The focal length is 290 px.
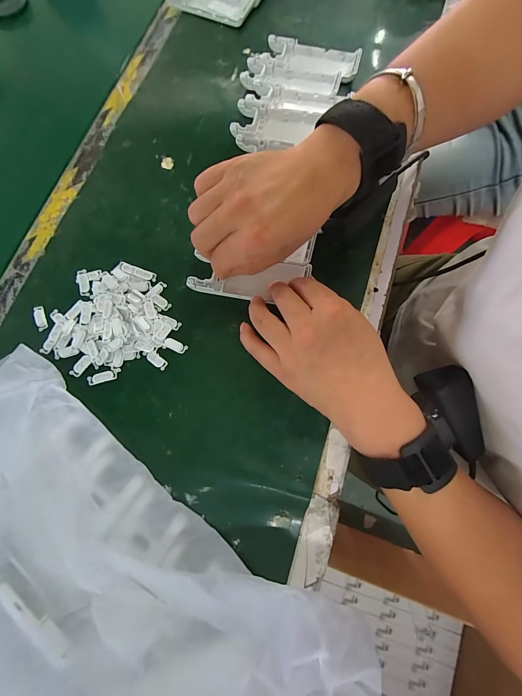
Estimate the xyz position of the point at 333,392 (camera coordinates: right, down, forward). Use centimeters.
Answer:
(5.0, 3.1, 19.8)

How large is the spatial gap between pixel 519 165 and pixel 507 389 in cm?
57.7

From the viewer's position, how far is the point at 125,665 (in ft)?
0.557

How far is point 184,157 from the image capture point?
29.6 cm

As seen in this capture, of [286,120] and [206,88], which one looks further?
[206,88]

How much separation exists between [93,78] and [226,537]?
0.676 m

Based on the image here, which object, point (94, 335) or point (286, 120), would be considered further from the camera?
point (286, 120)

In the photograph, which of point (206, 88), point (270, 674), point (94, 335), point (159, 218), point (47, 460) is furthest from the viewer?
point (206, 88)

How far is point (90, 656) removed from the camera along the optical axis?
16.9 cm

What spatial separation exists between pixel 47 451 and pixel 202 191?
0.709ft

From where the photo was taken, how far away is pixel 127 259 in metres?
0.266

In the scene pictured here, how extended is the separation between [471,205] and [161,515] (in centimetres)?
73.5

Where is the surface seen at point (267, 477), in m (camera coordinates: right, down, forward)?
(0.005, 0.098, 0.218)

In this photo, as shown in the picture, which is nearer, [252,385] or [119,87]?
[252,385]

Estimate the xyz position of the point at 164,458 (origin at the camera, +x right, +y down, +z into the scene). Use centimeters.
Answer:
(-7.3, 8.3, 21.6)

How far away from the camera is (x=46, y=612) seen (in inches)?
6.94

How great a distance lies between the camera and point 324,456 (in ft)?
0.728

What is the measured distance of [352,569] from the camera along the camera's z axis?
59.0cm

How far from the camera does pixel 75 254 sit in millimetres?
264

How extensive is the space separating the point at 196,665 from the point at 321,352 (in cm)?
20.0

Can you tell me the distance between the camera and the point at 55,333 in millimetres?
245

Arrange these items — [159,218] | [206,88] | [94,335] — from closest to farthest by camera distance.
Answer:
[94,335], [159,218], [206,88]

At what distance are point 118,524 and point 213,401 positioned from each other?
10.3cm
